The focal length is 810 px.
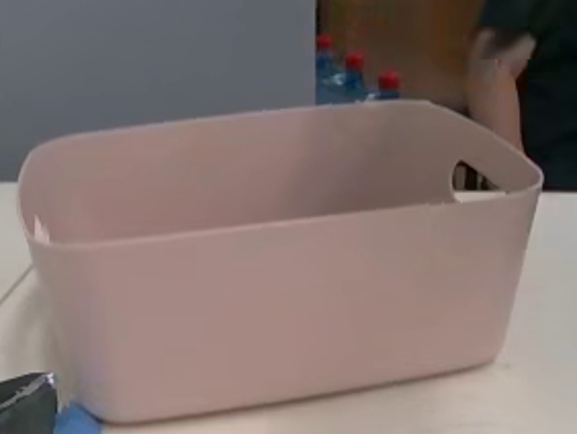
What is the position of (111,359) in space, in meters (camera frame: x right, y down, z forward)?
(-0.076, 0.061, 0.341)

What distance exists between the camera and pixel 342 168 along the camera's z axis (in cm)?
49.9

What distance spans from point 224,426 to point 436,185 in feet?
0.66

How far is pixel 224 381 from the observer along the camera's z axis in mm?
359

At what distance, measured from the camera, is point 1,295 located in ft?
1.59

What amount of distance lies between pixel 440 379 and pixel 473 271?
0.200 ft

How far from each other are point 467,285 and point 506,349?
0.07 m

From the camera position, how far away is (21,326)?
451 mm

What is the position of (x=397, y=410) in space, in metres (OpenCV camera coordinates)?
(0.051, 0.090, 0.371)

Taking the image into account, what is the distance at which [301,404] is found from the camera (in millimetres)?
376

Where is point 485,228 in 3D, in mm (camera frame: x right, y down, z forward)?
(85, 6, 356)

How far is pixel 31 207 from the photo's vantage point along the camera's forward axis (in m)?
0.40

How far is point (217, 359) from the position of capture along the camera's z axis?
353 millimetres

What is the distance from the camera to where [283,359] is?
361mm

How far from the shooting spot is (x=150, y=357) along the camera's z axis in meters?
0.34
